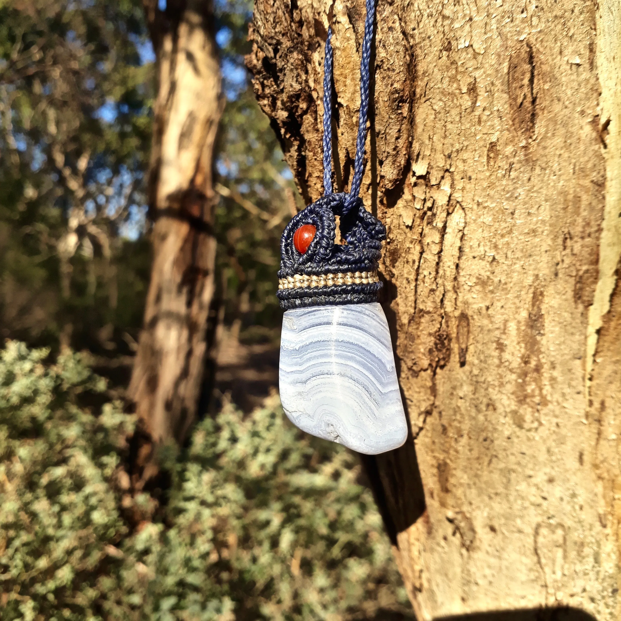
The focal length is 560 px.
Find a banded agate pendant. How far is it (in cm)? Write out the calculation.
Pixel: (342, 377)
Endpoints: (310, 307), (378, 453)
Span in pixels = √((378 − 310)² + (453 − 307)²) = 161 px
Real span ≈ 4.3 cm
Distance from the camera = focal length × real span / span in pixels = 560 × 4.3 / 161 = 15.0 cm
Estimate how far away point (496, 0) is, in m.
0.13
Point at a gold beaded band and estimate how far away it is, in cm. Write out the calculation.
Pixel: (328, 280)
Endpoints: (278, 282), (377, 277)
Span in pixels = √((377 − 278)² + (282 − 277)²) = 99 px
Real span ≈ 2.6 cm
Distance from the camera = focal length × real span / span in pixels = 560 × 2.6 / 99 = 14.7 cm
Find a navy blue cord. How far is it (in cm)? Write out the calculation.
Pixel: (327, 116)
Endpoints: (327, 193), (328, 28)
Span in pixels = √((328 − 327)² + (193 − 28)²) = 165 px
Real span ≈ 4.2 cm
Distance from the camera = focal length × real span / span in pixels = 560 × 4.2 / 165 = 14.3 cm
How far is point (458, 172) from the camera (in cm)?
13.9
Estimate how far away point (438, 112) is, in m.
0.14
